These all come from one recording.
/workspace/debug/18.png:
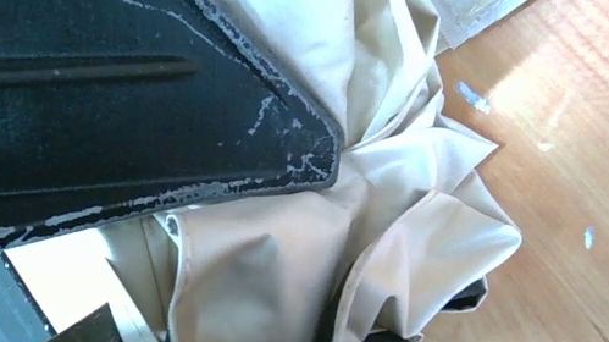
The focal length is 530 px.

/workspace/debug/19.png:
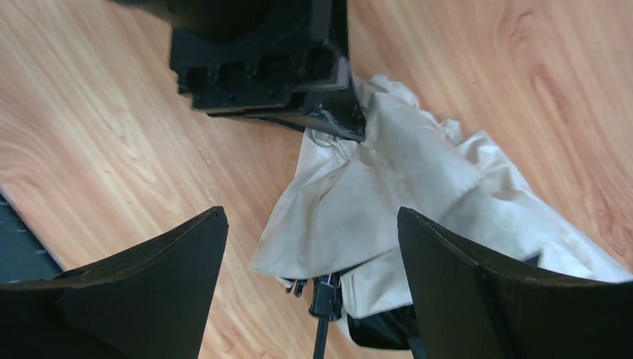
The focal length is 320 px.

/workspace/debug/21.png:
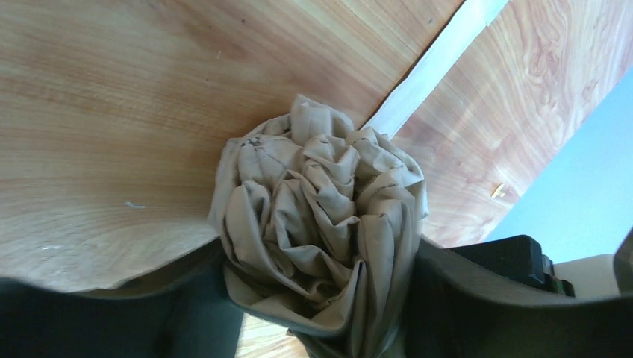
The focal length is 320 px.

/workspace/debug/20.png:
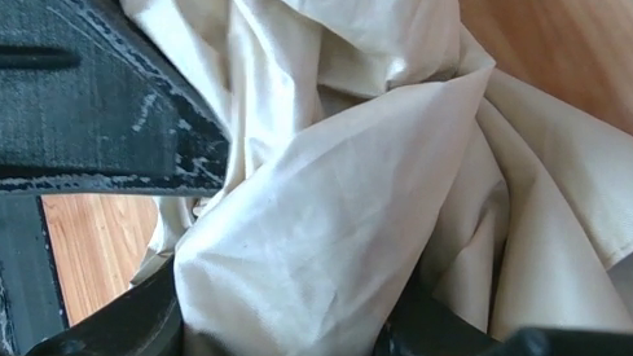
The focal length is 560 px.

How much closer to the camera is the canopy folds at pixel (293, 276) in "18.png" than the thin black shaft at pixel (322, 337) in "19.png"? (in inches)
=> 4.7 in
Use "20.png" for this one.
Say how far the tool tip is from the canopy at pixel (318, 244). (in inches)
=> About 2.7 in
